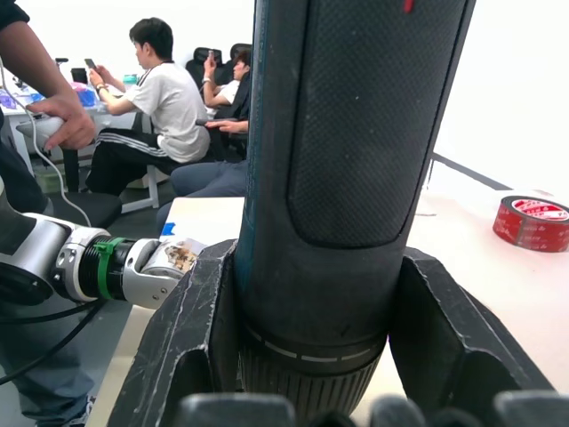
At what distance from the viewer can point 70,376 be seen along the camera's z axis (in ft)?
2.860

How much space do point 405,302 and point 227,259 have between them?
0.133ft

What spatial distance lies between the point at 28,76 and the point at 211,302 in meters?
0.770

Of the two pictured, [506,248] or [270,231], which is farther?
[506,248]

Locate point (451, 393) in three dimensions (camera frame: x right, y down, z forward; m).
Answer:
(0.029, 0.031, 0.060)

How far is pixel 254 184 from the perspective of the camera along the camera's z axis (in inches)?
2.52

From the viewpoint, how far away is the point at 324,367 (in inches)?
2.95

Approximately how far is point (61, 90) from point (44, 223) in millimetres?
474

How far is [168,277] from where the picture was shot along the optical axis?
11.27 inches

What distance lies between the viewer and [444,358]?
0.061 meters

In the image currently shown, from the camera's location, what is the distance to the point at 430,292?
66 mm

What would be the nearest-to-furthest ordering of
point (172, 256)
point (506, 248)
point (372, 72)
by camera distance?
1. point (372, 72)
2. point (172, 256)
3. point (506, 248)

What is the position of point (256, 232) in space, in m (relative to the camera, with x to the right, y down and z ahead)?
(-0.005, 0.004, 0.067)

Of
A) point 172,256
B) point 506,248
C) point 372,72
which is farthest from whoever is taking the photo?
point 506,248

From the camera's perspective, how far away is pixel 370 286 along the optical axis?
0.068 m

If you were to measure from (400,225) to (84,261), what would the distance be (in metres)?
0.309

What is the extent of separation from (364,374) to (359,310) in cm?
2.0

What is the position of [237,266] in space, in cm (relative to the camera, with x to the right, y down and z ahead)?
(-1.0, 1.2, 7.6)

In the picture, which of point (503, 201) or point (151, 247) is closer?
point (151, 247)

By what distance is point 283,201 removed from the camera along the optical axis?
0.200 ft

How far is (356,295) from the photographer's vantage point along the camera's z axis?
0.223 ft

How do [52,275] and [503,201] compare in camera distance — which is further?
[503,201]
